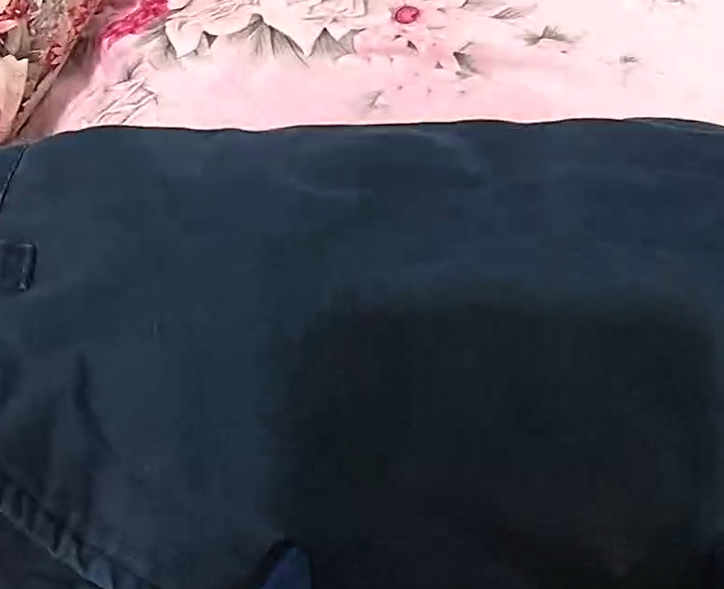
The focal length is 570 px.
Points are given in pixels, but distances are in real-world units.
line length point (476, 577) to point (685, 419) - 5 centimeters
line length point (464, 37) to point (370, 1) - 7 centimeters
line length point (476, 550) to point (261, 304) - 7 centimeters
